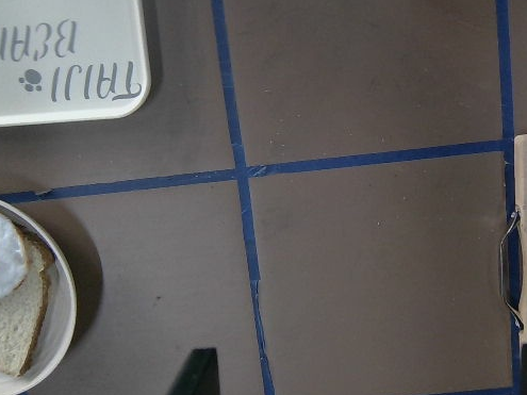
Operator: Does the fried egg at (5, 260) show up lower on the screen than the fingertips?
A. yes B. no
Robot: B
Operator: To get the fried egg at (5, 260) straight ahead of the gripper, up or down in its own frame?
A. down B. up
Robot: A
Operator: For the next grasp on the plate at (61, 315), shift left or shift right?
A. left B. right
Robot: A
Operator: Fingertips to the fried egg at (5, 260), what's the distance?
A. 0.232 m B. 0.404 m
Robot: B
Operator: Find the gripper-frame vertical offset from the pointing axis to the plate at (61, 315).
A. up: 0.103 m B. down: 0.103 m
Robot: B
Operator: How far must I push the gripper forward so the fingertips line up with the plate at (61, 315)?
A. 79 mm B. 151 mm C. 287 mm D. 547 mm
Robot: C
